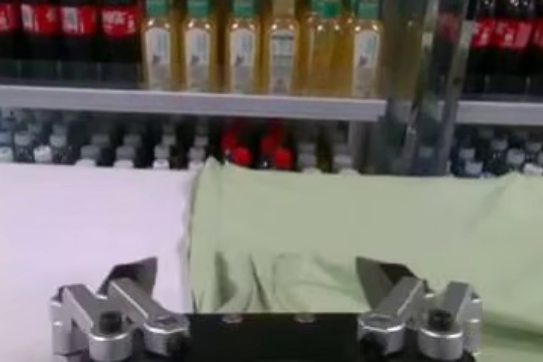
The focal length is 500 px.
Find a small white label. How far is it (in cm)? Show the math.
Location: (239, 37)
Opposite edges: (242, 29), (242, 93)
Apparent size = 93 - 29 = 64 px
True size ~ 11.0 cm
Distance from the camera = focal length * true size / apparent size = 500 * 11.0 / 64 = 85.9 cm
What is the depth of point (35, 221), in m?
0.345
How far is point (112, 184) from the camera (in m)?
0.397
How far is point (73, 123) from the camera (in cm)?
110.1
